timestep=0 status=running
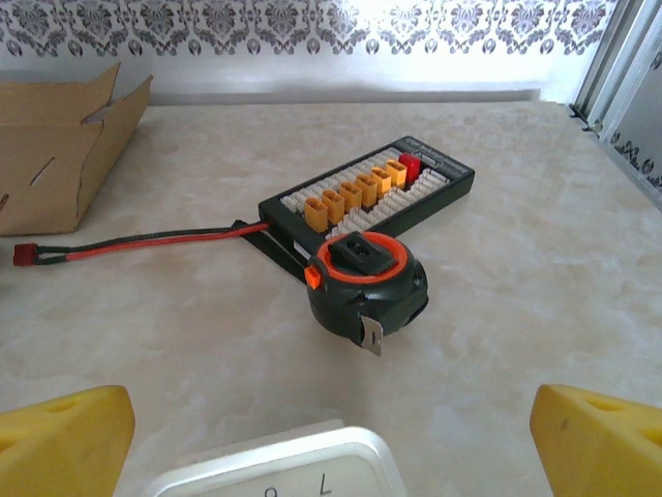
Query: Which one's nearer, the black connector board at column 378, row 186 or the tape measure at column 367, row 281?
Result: The tape measure.
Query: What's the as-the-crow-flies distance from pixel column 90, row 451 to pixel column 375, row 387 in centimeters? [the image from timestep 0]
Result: 13.6 cm.
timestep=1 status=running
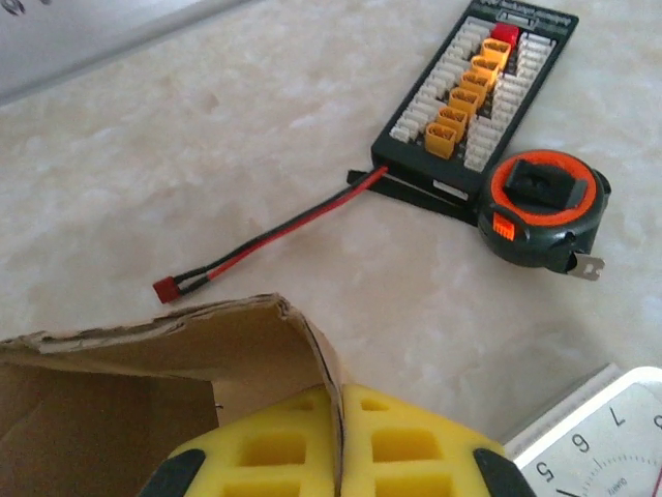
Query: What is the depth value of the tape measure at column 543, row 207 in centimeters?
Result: 18.4 cm.
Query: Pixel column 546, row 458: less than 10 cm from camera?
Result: No.
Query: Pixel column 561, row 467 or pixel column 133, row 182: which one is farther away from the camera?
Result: Pixel column 133, row 182.
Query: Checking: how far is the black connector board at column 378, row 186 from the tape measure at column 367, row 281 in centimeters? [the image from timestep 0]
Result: 10.4 cm.
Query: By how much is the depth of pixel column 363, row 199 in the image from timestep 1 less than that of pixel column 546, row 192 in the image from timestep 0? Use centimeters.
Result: 6.1 cm.
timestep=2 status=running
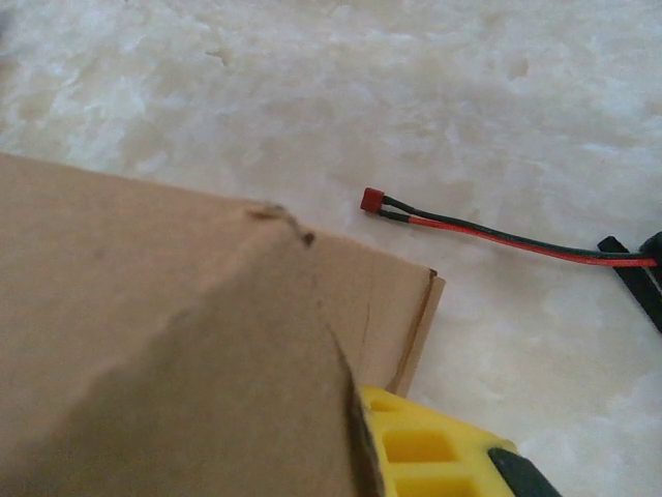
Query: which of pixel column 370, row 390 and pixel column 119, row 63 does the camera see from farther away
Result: Pixel column 119, row 63.
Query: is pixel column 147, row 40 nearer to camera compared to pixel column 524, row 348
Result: No.
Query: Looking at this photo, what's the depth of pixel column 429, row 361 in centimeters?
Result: 21.1 cm.
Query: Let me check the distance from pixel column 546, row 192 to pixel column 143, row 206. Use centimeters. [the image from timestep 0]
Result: 29.8 cm.
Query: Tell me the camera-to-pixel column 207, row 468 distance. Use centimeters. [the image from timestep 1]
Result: 5.9 cm.
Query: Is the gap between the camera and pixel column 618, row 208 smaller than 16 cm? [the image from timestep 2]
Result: No.
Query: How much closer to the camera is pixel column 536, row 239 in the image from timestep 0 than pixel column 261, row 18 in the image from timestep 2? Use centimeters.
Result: 6.6 cm.
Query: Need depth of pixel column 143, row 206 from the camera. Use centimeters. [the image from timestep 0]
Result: 28.9 cm.
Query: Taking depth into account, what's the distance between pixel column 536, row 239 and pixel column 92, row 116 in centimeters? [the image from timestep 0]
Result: 40.0 cm.
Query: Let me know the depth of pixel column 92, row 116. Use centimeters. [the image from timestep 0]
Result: 38.4 cm.
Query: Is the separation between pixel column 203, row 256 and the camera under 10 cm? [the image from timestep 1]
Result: No.
